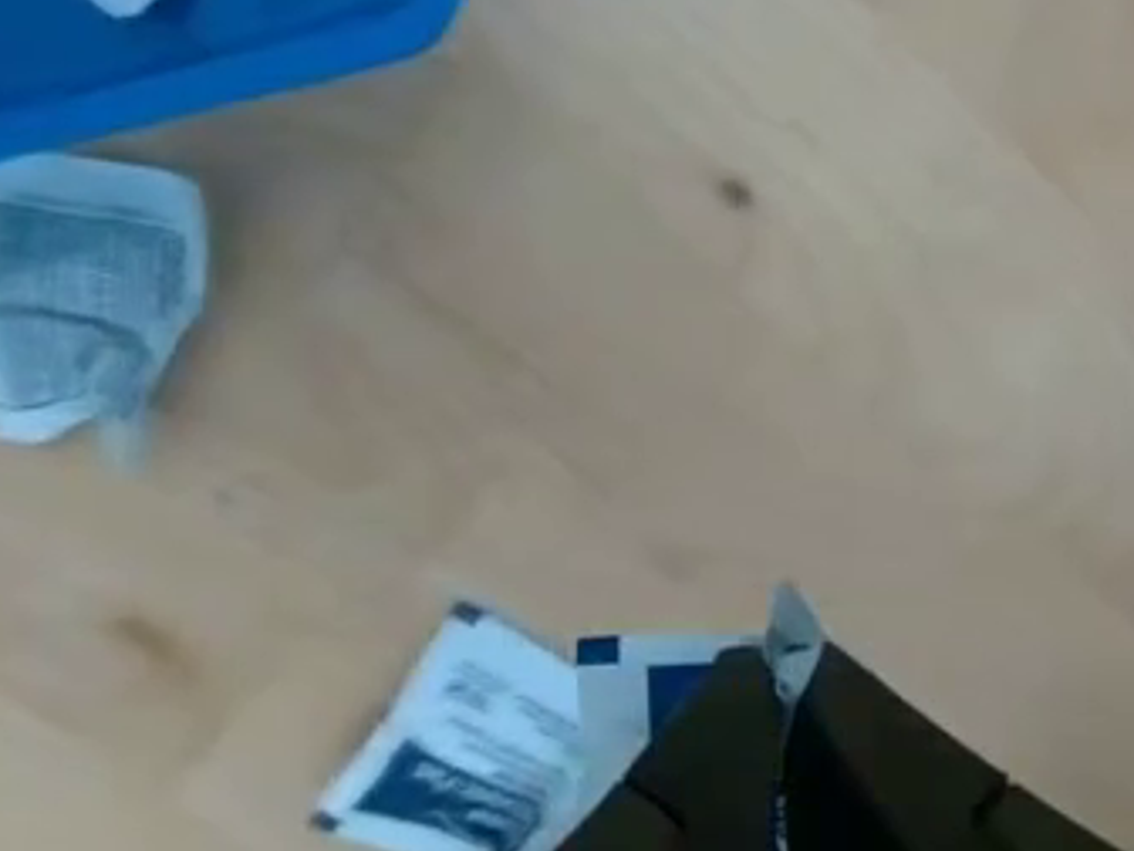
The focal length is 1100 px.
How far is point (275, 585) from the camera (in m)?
0.195
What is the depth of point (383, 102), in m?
0.173
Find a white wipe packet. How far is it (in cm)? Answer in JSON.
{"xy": [69, 238], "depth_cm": 17.3}
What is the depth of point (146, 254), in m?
0.175
